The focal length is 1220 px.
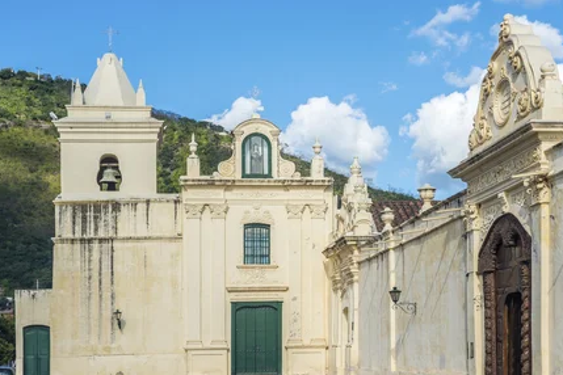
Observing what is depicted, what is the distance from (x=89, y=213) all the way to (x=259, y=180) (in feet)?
17.3

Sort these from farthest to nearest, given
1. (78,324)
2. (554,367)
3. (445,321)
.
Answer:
(78,324), (445,321), (554,367)

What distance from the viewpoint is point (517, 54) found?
1976 cm

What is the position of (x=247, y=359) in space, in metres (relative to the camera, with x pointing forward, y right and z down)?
(38.05, -1.06, 5.36)

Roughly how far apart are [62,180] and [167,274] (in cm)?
461

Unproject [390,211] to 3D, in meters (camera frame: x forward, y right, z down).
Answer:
(31.07, 2.77, 0.62)

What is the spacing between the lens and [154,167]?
38.6m

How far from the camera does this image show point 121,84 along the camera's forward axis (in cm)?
3945

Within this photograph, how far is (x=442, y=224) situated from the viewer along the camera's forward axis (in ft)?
80.8

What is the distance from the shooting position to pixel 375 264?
3114 centimetres

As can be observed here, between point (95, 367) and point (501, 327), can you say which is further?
point (95, 367)

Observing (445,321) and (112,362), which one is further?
(112,362)

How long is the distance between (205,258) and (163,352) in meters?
3.11

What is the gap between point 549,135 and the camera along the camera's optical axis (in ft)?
60.4

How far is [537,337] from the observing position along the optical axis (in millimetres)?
18882

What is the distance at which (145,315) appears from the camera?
37471 millimetres

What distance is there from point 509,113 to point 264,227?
18752 millimetres

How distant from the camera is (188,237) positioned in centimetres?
3770

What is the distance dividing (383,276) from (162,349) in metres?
10.0

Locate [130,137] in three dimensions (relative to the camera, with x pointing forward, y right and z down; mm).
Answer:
(38322, -4714, -1578)

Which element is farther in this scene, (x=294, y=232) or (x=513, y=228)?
(x=294, y=232)

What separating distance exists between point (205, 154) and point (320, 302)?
40.4m

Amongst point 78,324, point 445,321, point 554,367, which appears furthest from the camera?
point 78,324
